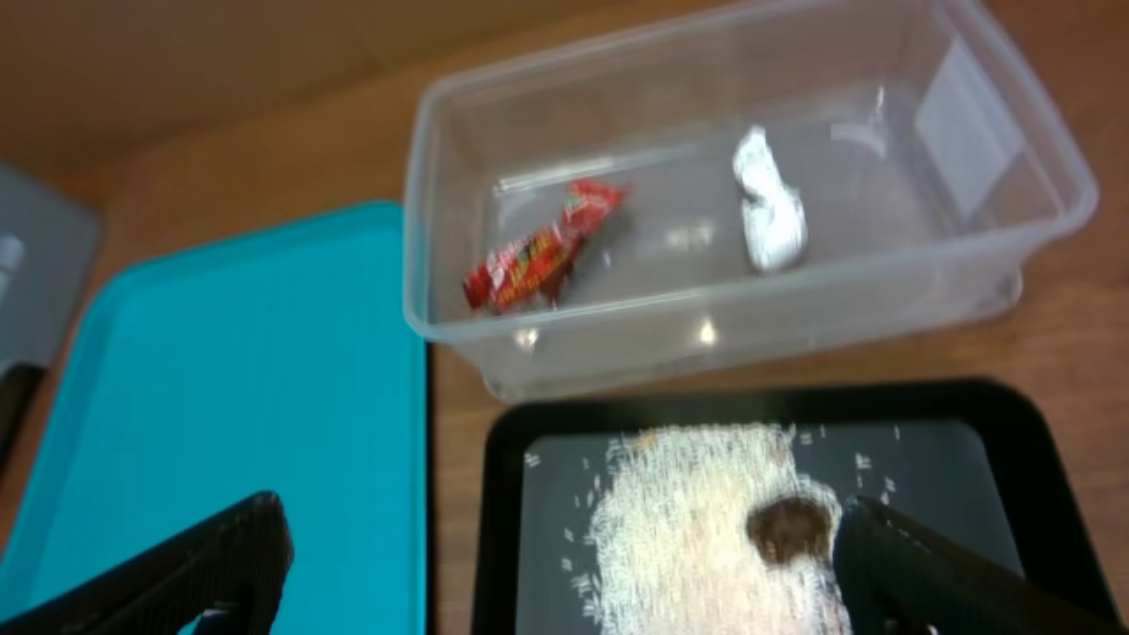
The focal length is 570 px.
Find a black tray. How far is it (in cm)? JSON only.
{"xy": [512, 528], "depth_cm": 32.6}
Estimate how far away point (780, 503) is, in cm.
30.0
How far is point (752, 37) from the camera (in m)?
0.35
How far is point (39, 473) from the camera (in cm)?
41.2
